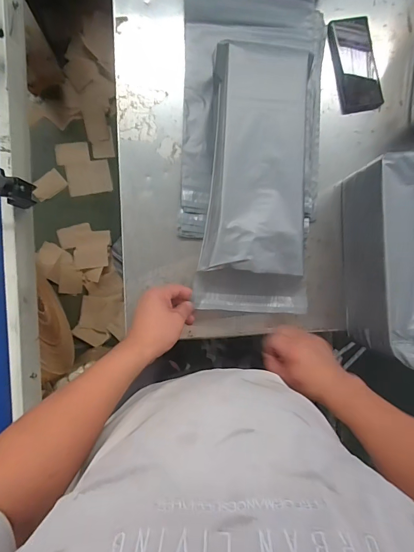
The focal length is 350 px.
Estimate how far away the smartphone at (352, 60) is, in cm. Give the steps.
Opposite edges: (344, 18), (363, 112)
Real span across the view: about 17.6 cm
Apparent span = sqrt((363 - 344)^2 + (112 - 18)^2) = 96 px
Depth = focal length * real span / apparent span = 350 * 17.6 / 96 = 64.2 cm
